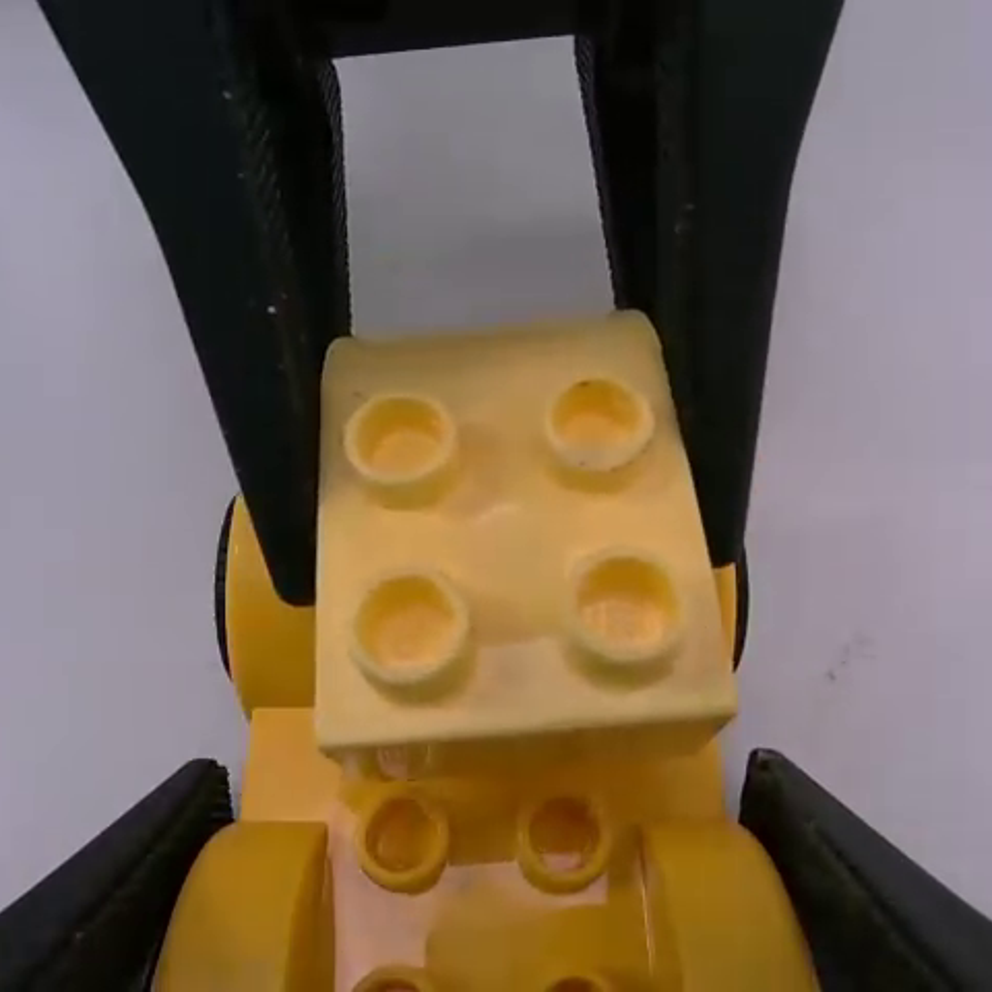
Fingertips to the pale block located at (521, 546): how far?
approx. 4.0 cm
